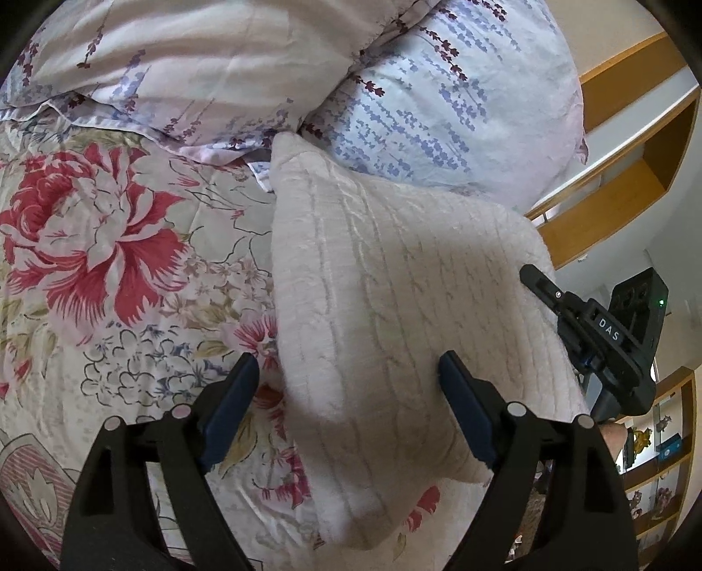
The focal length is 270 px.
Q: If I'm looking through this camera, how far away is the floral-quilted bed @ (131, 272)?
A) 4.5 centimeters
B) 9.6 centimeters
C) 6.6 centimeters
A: B) 9.6 centimeters
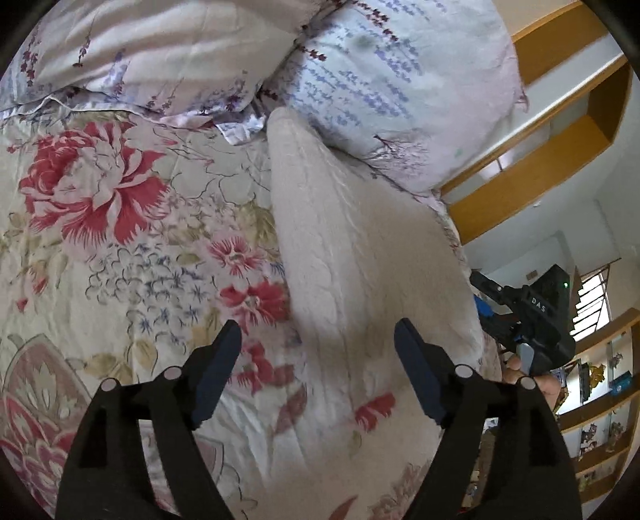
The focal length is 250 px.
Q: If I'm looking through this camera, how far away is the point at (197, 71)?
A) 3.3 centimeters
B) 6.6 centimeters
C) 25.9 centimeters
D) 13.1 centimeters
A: D) 13.1 centimeters
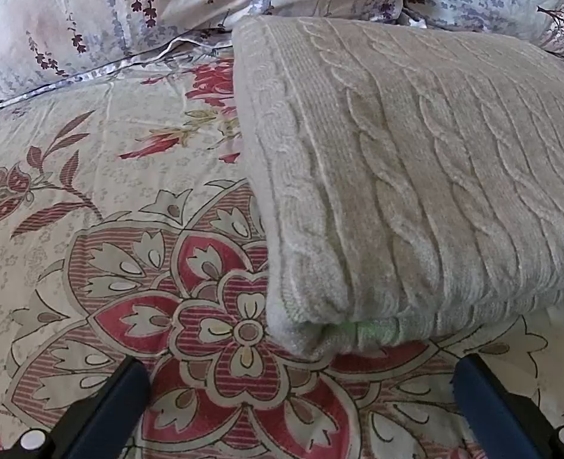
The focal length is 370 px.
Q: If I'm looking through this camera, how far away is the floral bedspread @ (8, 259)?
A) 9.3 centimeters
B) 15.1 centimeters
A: B) 15.1 centimeters
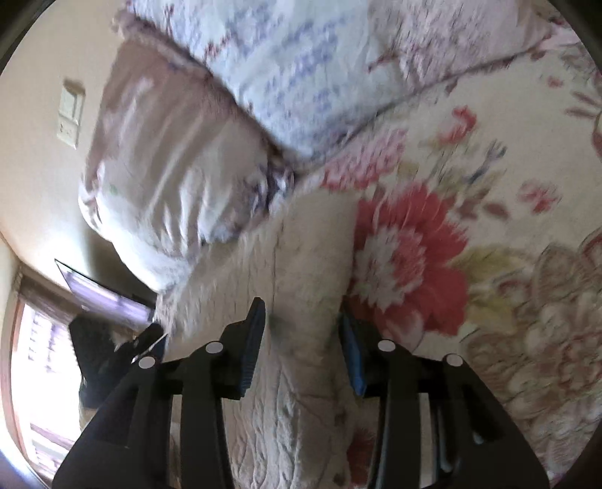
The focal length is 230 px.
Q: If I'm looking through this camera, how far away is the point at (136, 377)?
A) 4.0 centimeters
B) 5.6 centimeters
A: B) 5.6 centimeters
